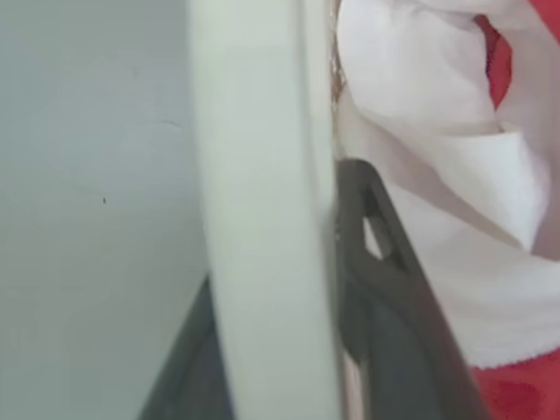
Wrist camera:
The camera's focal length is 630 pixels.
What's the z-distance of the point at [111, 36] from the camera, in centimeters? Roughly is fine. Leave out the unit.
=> 24
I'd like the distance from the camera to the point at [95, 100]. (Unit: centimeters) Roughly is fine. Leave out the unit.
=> 24
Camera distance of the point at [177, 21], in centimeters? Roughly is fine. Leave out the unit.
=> 24
